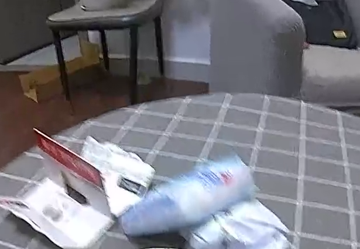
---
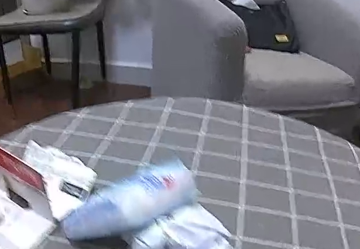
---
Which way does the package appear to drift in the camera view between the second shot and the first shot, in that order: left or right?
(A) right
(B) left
(A) right
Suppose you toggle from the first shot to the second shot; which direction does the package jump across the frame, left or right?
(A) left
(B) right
(A) left
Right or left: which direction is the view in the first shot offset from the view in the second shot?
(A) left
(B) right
(A) left
